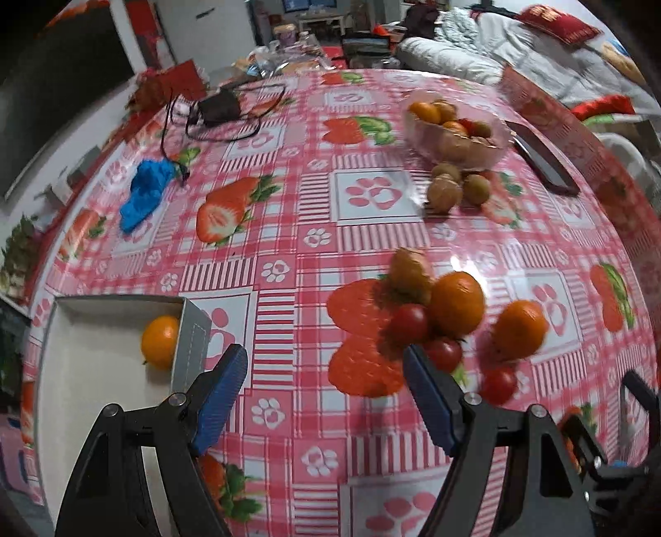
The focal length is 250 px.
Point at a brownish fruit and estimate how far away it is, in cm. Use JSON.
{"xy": [444, 194], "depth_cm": 16.8}
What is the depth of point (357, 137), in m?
0.25
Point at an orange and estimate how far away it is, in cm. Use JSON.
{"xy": [457, 297], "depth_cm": 12.0}
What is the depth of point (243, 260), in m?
0.18
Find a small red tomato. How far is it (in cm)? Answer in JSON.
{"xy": [444, 351], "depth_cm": 11.8}
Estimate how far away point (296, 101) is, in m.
0.33
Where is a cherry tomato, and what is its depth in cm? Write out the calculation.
Pixel: (409, 325)
Endpoints: (389, 324), (429, 324)
Size in pixels = 429 - 389 = 40 px
Actual size ≈ 2.2 cm
Depth = focal length × actual size / size in pixels = 250 × 2.2 / 40 = 13.8 cm
